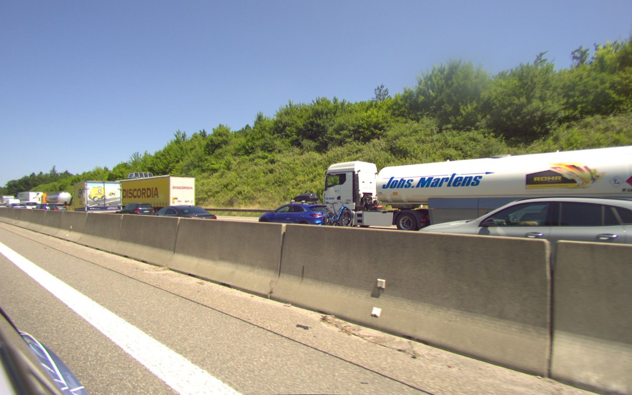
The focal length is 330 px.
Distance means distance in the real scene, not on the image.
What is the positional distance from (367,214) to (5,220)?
89.8 feet

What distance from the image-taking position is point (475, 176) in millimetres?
13358

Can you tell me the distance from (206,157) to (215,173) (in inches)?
311

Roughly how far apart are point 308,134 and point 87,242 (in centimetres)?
3735

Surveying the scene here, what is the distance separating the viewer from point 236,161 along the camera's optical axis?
173 feet

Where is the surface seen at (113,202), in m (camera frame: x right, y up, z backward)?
(-13.67, -0.39, -22.72)

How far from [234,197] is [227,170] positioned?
10477mm

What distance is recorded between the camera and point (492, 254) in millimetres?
3236

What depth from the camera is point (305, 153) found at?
40765 mm

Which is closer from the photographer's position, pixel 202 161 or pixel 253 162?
pixel 253 162

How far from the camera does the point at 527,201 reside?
5645 millimetres

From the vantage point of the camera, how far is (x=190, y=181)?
31.5 metres

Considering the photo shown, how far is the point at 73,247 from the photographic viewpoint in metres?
10.8

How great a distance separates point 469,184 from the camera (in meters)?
13.4

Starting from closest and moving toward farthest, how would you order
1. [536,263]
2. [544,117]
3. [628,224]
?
[536,263] → [628,224] → [544,117]

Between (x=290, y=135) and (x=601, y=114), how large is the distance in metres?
34.8

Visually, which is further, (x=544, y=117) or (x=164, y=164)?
(x=164, y=164)

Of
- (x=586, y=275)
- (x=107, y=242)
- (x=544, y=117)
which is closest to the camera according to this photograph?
(x=586, y=275)

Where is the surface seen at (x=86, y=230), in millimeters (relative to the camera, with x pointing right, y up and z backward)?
(-8160, -1200, -11911)

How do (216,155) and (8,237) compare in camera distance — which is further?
(216,155)

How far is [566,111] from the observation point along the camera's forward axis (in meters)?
26.7

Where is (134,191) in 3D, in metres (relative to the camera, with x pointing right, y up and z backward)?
(-19.27, 0.58, -35.87)

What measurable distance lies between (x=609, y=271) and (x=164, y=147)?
84.4 meters
